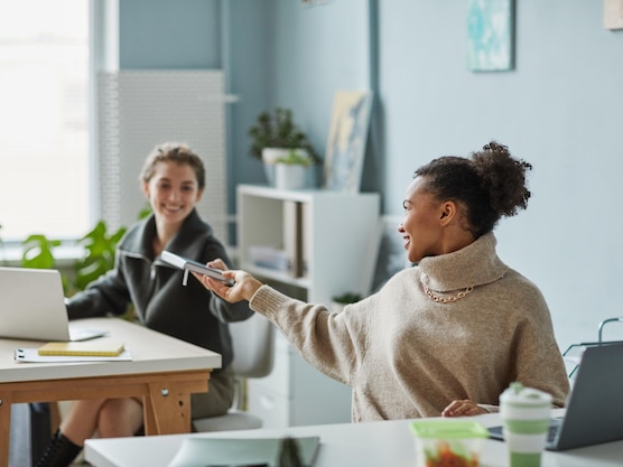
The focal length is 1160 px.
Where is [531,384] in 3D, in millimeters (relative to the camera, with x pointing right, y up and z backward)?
(427, -294, -2259)

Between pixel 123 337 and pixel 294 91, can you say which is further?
pixel 294 91

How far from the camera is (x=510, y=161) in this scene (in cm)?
241

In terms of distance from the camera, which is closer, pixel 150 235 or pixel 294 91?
pixel 150 235

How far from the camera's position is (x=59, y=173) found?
16.8 ft

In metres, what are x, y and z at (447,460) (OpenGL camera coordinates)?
(0.20, -0.33, -1.67)

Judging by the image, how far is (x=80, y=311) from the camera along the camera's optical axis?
3.63m

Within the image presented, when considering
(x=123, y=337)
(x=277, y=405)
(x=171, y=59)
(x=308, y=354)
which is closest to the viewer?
(x=308, y=354)

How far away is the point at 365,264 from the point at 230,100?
3.71 feet

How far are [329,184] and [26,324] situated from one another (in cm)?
170

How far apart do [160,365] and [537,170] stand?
126 cm

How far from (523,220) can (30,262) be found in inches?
78.8

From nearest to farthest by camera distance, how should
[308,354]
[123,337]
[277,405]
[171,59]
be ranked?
[308,354] < [123,337] < [277,405] < [171,59]

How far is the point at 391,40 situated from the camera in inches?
167

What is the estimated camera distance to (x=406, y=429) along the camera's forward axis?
206 cm

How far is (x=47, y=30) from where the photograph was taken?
16.6 ft

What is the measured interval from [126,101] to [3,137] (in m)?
0.58

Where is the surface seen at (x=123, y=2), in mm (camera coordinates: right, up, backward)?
(-797, 980, -4948)

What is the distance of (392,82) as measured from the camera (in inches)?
167

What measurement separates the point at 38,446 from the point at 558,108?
195cm

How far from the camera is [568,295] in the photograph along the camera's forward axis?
331 centimetres

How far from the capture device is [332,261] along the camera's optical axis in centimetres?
433

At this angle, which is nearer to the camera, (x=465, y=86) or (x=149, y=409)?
(x=149, y=409)
